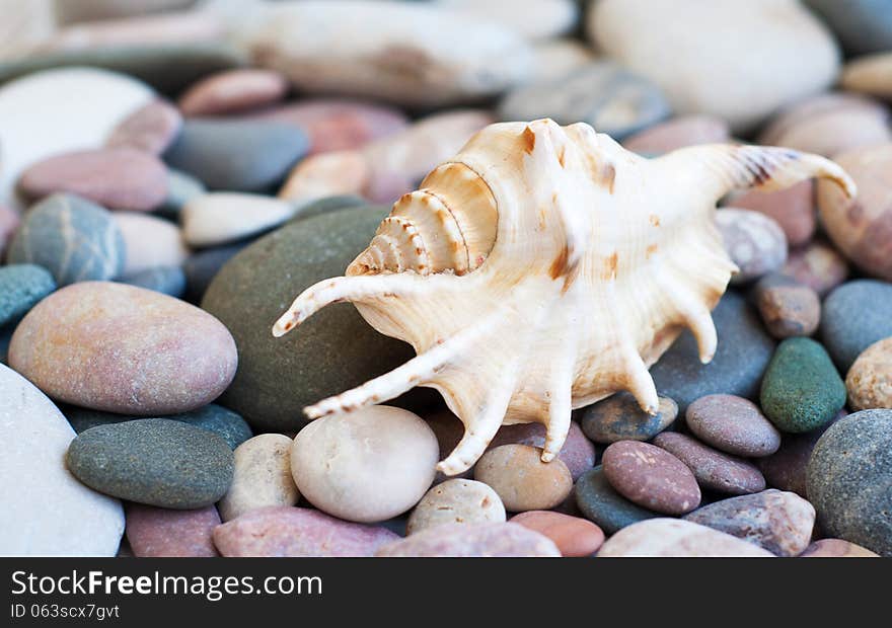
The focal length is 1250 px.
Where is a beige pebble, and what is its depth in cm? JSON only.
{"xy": [259, 476], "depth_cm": 26.7}
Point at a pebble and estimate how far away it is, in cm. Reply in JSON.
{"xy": [123, 350], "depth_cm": 27.3}
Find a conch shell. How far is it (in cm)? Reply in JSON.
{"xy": [548, 273], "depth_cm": 26.1}
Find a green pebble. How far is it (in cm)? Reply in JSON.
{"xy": [801, 387], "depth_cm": 28.2}
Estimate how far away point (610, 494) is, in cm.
26.2
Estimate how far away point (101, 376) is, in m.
0.271
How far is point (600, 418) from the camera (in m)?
0.284
